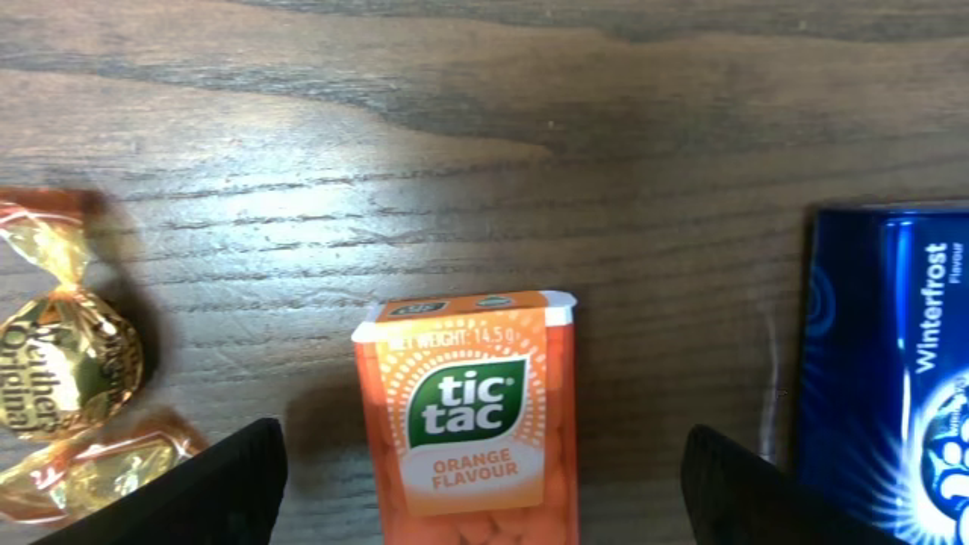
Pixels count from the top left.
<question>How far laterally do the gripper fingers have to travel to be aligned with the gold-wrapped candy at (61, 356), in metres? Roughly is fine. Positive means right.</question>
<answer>-0.07</answer>
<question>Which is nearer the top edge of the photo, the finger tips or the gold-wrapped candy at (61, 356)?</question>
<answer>the gold-wrapped candy at (61, 356)</answer>
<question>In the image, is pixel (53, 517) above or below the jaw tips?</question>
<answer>below</answer>
